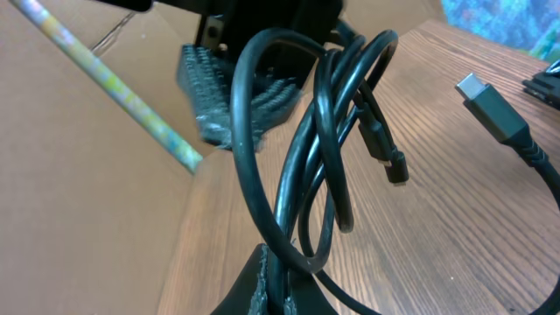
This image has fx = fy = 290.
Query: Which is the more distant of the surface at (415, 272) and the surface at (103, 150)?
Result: The surface at (103, 150)
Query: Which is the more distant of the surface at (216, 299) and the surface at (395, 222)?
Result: The surface at (216, 299)
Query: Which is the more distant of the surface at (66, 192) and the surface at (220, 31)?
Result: The surface at (66, 192)
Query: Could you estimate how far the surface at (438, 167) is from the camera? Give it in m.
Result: 0.422 meters
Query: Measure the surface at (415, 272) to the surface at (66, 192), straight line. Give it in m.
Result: 0.599 meters
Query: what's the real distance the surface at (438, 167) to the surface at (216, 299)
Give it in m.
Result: 0.424 meters
